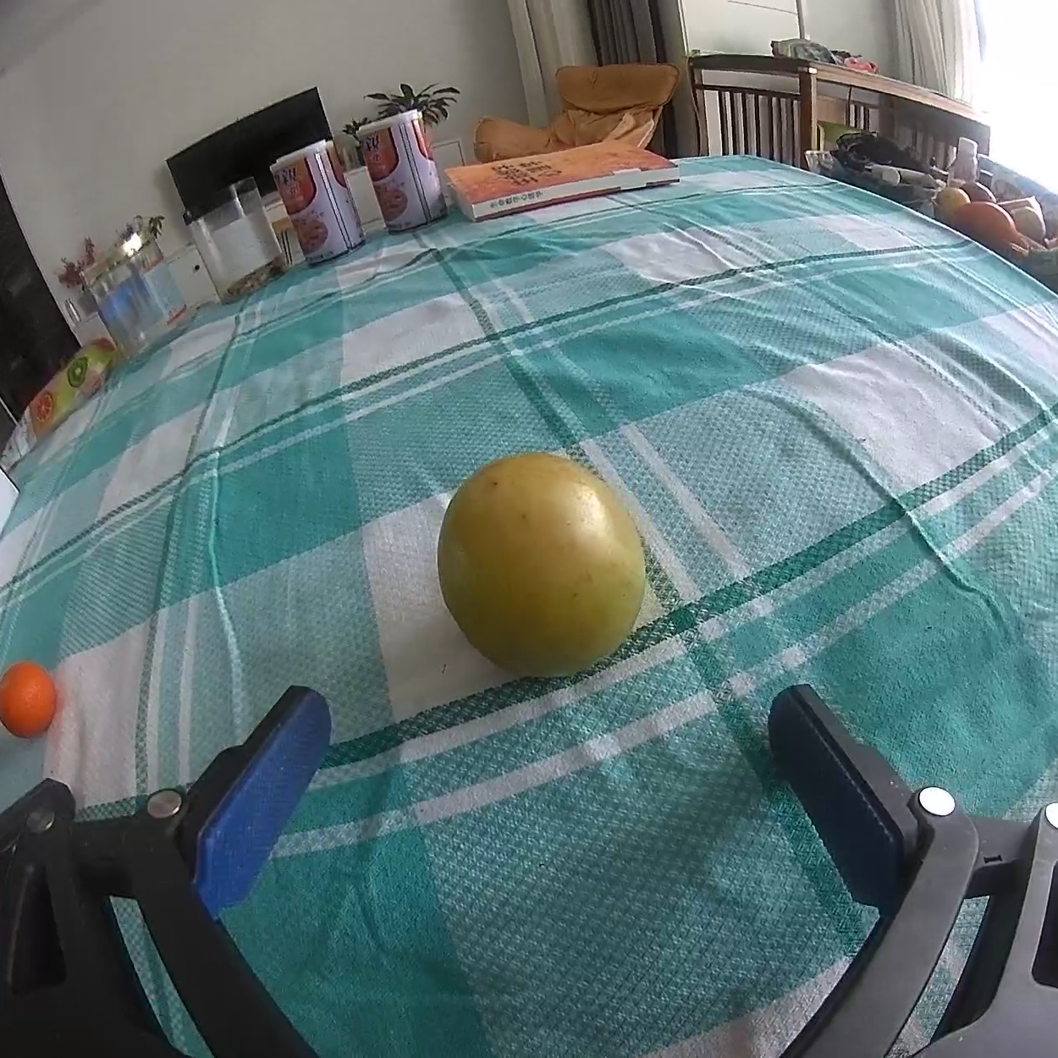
Q1. Is the yellow-green citrus fruit seen at x=540, y=564 small enough across to fit a 0.061 meters opening? Answer yes or no.
A1. yes

